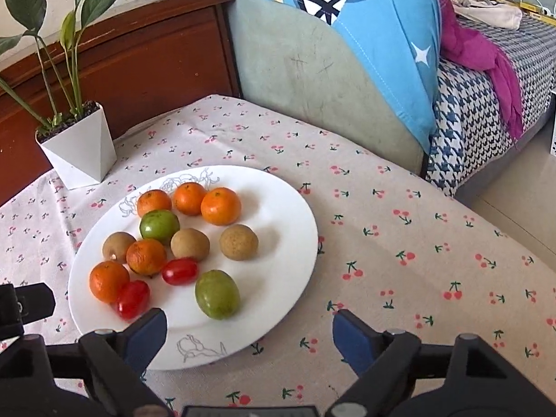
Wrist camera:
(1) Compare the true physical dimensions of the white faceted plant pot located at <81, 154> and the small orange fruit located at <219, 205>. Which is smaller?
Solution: small orange fruit
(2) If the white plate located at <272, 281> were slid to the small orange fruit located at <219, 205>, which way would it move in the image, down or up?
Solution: up
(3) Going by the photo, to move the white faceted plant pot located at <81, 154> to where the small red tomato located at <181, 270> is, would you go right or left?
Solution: right
